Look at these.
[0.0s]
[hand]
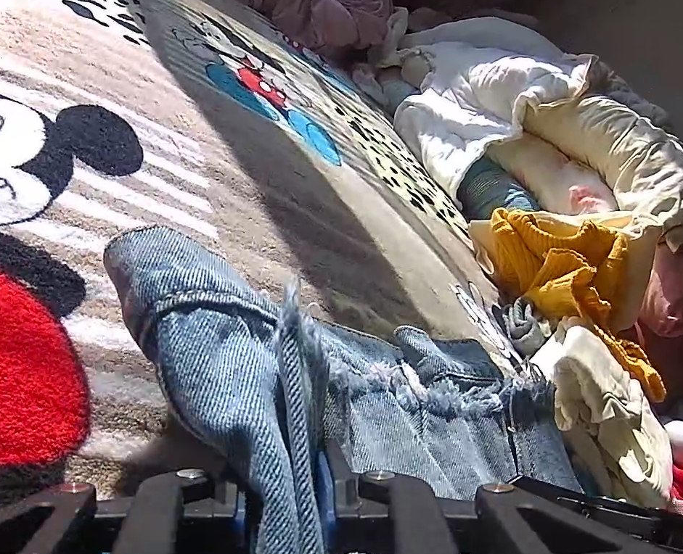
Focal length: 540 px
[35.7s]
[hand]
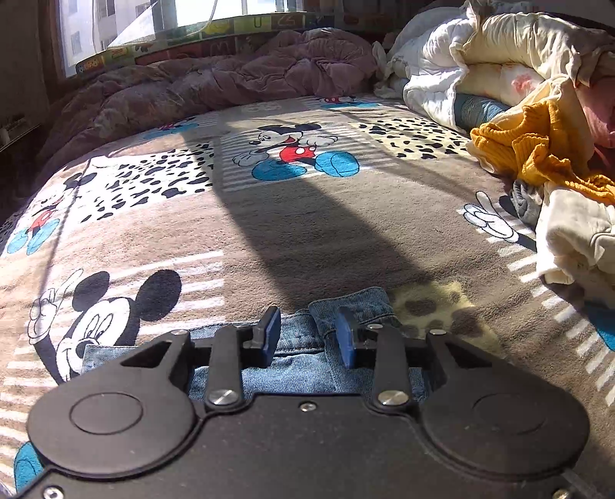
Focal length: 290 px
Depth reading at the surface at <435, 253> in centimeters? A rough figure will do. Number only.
29

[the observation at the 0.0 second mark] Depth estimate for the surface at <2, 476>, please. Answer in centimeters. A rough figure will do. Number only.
11

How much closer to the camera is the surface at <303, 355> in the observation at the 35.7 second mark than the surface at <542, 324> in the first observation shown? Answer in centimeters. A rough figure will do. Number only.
39

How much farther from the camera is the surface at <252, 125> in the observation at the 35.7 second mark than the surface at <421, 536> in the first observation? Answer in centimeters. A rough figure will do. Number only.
64

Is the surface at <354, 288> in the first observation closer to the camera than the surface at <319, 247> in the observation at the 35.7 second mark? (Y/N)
N.

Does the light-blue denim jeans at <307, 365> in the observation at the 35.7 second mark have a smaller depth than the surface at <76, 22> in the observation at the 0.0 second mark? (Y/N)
Y.

